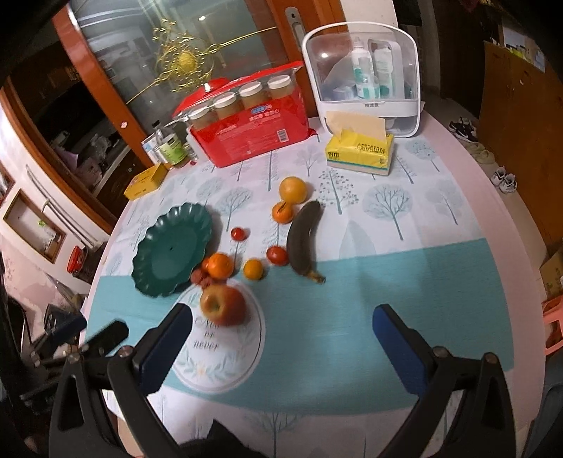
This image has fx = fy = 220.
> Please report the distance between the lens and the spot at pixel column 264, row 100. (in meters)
From where the picture was taken, the spot at pixel column 264, row 100 is about 0.418 meters away.
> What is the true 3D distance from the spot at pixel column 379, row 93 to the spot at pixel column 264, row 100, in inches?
The real-world distance between the spot at pixel column 379, row 93 and the spot at pixel column 264, row 100 is approximately 10.4 inches.
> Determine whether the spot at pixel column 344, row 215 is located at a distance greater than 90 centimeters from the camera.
Nope
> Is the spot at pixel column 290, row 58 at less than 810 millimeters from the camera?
Yep
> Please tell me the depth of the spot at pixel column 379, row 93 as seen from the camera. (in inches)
From where the picture was taken, the spot at pixel column 379, row 93 is about 14.0 inches away.
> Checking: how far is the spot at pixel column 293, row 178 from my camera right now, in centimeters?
The spot at pixel column 293, row 178 has a depth from the camera of 38.6 centimeters.
